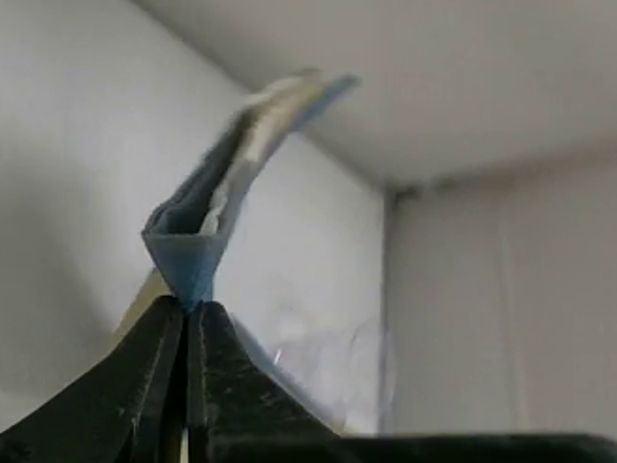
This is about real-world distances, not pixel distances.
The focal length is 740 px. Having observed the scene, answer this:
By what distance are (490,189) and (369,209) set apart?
171 millimetres

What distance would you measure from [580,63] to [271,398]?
730 millimetres

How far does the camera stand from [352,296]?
0.855m

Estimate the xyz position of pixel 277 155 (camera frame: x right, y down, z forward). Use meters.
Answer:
(-0.034, -0.080, 0.779)

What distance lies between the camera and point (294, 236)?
2.545 feet

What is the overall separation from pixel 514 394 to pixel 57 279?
0.570m

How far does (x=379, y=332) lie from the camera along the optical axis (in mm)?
895

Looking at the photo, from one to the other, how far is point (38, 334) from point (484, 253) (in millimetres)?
622

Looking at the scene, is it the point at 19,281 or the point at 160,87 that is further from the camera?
the point at 160,87

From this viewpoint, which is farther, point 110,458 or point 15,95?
point 15,95

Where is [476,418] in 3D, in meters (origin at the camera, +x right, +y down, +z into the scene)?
(0.192, 0.217, 0.880)

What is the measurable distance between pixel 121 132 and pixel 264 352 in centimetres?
25.1

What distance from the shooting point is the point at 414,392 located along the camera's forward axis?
0.918 m

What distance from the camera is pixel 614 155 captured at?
898 mm

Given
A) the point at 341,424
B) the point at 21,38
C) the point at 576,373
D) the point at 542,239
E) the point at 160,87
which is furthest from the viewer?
the point at 542,239

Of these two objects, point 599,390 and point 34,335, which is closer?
point 34,335

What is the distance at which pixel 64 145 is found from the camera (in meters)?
0.540

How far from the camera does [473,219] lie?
38.75 inches

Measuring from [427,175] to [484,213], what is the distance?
86 millimetres

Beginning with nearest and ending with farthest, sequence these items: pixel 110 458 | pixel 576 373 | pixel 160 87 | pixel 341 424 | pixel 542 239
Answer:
pixel 110 458 → pixel 160 87 → pixel 341 424 → pixel 576 373 → pixel 542 239

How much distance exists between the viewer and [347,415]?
0.803m

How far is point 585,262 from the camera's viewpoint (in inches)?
34.63

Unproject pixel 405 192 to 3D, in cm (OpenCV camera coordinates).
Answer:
(12.9, -5.3, 103.2)
